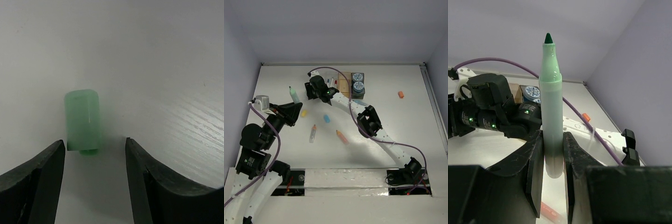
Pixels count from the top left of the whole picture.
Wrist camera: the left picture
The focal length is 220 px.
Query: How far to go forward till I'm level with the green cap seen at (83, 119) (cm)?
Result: 0.6 centimeters
